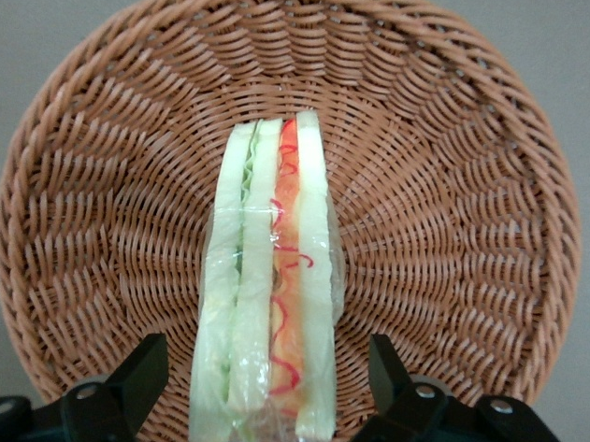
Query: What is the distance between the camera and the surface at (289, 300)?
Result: Approximately 13.2 cm
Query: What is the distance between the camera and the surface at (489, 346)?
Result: Approximately 20.3 cm
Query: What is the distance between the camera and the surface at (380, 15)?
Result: Approximately 16.0 cm
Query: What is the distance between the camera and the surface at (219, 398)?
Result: Approximately 12.0 cm
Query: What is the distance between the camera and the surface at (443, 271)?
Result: Approximately 22.3 cm
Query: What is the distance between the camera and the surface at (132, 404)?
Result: Approximately 11.7 cm
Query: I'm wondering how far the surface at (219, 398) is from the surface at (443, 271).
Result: Approximately 15.9 cm
